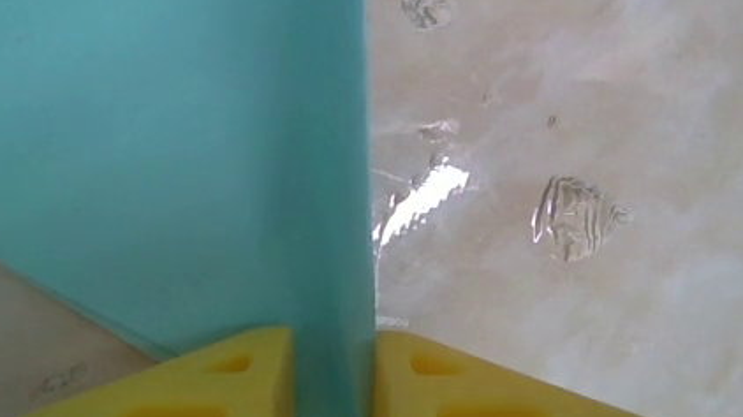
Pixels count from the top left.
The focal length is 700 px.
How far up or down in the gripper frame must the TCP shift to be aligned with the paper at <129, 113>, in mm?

Shift 34 millimetres up.

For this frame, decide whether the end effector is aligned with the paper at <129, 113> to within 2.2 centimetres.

No

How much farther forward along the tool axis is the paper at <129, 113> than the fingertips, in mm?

Roughly 7 millimetres ahead of the tips.

